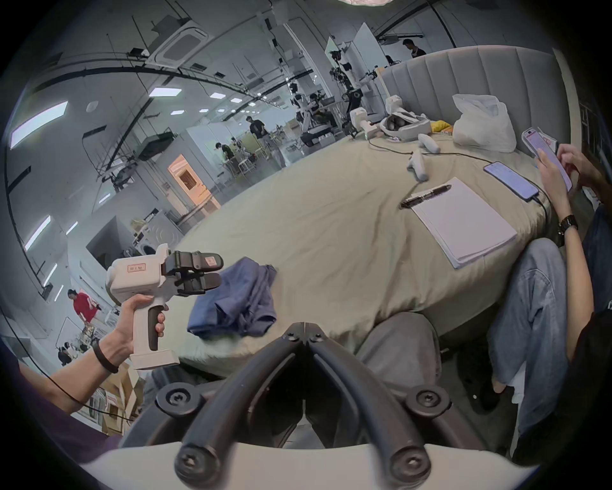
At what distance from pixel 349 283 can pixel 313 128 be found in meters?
4.263

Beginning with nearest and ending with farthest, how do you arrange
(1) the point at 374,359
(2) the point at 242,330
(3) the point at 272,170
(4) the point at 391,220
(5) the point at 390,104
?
(1) the point at 374,359 < (2) the point at 242,330 < (4) the point at 391,220 < (5) the point at 390,104 < (3) the point at 272,170

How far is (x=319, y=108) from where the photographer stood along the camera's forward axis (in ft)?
10.972

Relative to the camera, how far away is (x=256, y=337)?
30.2 centimetres

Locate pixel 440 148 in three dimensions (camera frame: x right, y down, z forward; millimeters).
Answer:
(436, -314, 428)

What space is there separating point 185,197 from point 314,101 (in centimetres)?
626.8

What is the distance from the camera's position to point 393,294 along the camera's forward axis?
241mm

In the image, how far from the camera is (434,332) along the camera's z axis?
18.4 centimetres

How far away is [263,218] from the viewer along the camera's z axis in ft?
2.242

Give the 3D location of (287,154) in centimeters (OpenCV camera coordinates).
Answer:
(-50.8, -250.0, 456.2)

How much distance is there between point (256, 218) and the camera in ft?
2.353

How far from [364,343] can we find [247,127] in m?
7.884

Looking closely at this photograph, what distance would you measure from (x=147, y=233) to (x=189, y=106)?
6.375m

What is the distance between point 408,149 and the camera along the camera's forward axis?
0.542 meters

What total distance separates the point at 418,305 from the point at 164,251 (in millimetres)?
435

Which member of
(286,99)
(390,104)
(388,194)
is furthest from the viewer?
(286,99)

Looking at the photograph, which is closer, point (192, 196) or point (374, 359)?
point (374, 359)

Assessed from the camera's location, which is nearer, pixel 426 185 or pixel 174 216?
pixel 426 185

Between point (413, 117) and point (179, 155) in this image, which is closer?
point (413, 117)

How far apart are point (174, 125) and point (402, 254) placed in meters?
8.726

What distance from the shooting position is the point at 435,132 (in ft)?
1.751

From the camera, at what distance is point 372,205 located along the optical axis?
41.6cm

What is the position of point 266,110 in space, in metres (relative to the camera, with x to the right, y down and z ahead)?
(-1.533, -5.211, 5.668)
